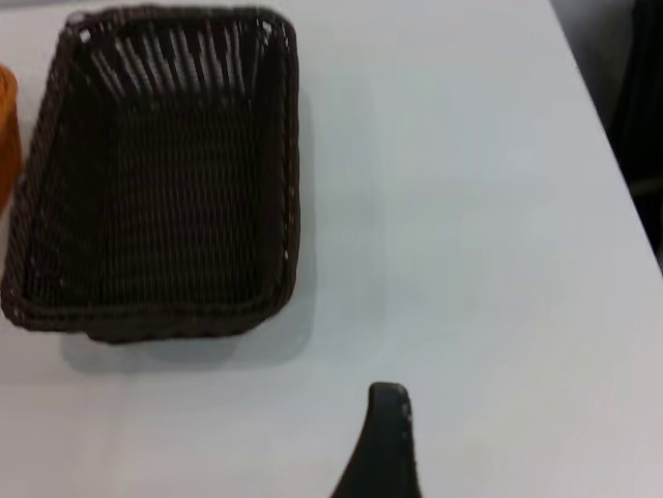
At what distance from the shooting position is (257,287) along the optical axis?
1.690ft

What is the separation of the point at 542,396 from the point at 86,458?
1.114 ft

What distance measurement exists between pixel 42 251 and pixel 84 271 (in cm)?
5.2

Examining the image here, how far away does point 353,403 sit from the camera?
477 millimetres

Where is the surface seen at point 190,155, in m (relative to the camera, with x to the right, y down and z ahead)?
(-0.128, -0.094, 0.596)

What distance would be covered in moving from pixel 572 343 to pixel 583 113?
0.237 metres

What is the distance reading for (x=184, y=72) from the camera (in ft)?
2.031

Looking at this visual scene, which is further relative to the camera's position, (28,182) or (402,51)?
(402,51)

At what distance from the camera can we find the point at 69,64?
55.4cm

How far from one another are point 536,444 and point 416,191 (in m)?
0.233

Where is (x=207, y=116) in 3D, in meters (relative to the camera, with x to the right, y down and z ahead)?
(-0.116, -0.135, 0.619)

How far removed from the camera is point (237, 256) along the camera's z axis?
53.9 cm

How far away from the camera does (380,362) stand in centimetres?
49.1

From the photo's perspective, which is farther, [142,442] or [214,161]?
[214,161]

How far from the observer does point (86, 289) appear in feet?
1.680

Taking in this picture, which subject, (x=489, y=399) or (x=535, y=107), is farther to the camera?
(x=535, y=107)

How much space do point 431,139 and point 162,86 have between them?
269 millimetres

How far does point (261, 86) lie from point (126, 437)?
34.0 cm

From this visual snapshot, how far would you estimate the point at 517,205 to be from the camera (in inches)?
21.86

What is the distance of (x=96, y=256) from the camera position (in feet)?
1.763

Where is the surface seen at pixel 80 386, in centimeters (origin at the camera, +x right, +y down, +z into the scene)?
(-19.0, 10.2, 49.2)
